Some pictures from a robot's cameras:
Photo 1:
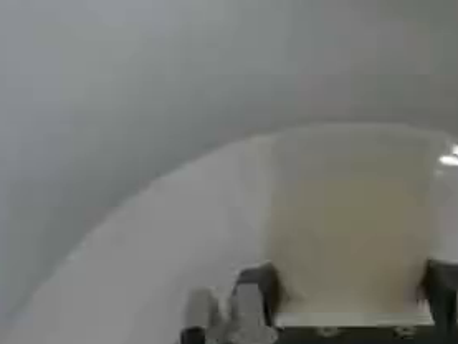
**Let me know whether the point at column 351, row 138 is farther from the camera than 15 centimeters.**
yes

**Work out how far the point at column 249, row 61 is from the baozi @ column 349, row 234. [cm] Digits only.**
9.0

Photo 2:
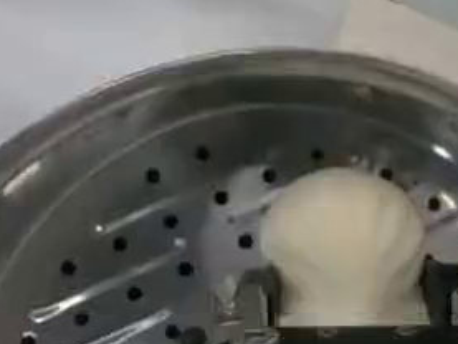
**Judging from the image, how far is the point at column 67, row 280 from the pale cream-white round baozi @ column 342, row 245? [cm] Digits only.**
13.5

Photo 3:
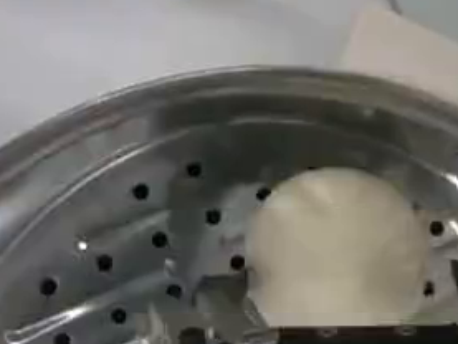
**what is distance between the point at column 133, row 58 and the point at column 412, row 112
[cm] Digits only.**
27.5

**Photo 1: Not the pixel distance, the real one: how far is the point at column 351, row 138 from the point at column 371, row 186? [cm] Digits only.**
2.1

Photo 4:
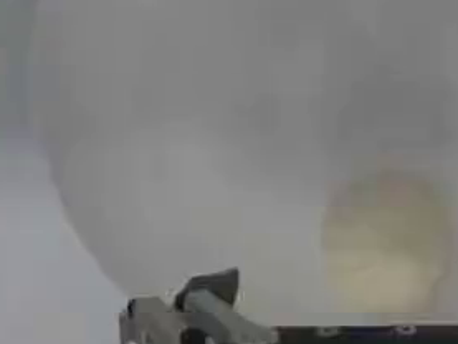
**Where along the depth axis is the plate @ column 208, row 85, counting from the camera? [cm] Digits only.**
29.7

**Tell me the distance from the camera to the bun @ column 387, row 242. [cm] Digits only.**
31.2

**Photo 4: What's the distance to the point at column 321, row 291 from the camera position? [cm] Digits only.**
31.5

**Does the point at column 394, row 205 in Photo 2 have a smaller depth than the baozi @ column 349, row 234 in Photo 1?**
yes

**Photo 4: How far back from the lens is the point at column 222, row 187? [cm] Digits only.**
30.5

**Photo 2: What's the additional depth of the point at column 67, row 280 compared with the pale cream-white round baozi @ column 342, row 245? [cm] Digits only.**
7.5

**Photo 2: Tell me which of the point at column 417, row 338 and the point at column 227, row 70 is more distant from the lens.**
point at column 227, row 70

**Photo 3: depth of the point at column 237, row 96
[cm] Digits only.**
18.7

